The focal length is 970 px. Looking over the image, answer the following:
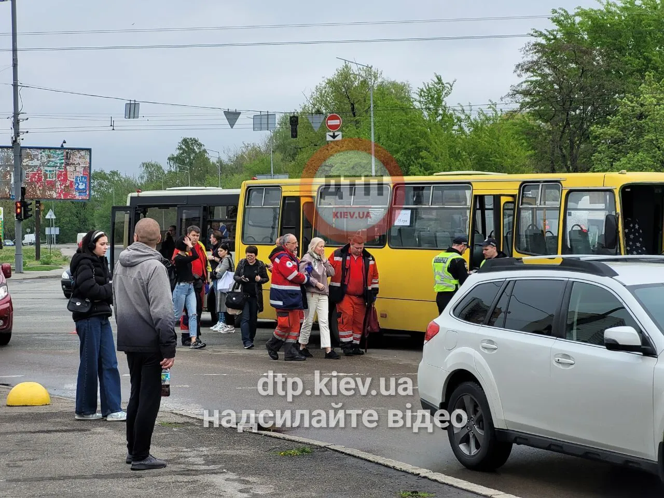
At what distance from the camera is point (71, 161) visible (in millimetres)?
61656

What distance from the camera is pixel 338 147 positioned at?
5341cm

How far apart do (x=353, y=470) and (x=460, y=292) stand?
5.66 ft

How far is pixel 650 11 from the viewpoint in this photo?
191ft

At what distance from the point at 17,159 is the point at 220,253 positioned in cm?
3108

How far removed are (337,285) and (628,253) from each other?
428 centimetres

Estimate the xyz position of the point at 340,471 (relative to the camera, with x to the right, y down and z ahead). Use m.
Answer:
(0.06, 1.61, 7.01)

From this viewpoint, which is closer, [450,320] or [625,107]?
[450,320]

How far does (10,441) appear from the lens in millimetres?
7961

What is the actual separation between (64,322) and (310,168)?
41.9 metres

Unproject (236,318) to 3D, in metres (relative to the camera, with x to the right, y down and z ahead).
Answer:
(-1.79, 1.31, 18.16)

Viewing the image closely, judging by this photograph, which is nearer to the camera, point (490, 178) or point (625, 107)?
point (490, 178)

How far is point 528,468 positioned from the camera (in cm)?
739

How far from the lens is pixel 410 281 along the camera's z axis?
51.2 ft

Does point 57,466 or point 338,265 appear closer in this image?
point 57,466

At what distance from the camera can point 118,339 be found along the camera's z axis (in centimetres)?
709

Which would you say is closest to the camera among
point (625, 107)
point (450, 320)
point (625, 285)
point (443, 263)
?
point (625, 285)

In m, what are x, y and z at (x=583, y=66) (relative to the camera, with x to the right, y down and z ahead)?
(13.34, -9.71, 51.22)

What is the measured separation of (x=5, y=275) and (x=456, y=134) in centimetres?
3306

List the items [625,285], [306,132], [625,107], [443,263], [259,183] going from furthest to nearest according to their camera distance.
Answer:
1. [306,132]
2. [625,107]
3. [259,183]
4. [443,263]
5. [625,285]

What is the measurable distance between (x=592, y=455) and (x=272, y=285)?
8115mm

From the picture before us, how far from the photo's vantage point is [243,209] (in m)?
18.7

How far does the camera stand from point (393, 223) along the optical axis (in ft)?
53.0
